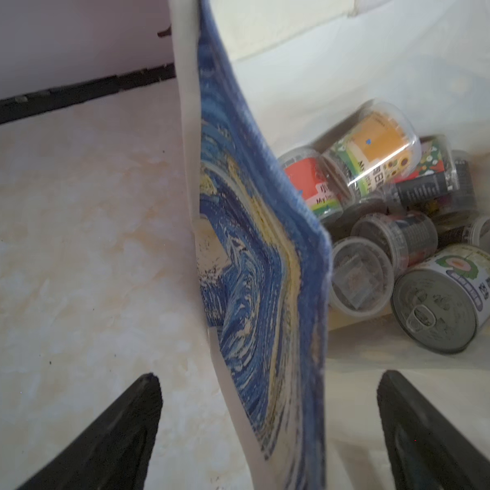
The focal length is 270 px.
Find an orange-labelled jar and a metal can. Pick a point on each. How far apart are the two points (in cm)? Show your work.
Orange-labelled jar: at (371, 145), depth ≈ 22.7 cm
Metal can: at (451, 297), depth ≈ 23.6 cm
Offset across the image ≈ 14.0 cm
Depth offset = 23.6 - 22.7 = 0.9 cm
Straight-line distance = √(offset across the image² + depth offset²) = √(14.0² + 0.9²) = 14.0 cm
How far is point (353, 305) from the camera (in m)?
0.263
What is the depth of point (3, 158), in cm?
32.3
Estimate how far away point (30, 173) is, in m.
0.327
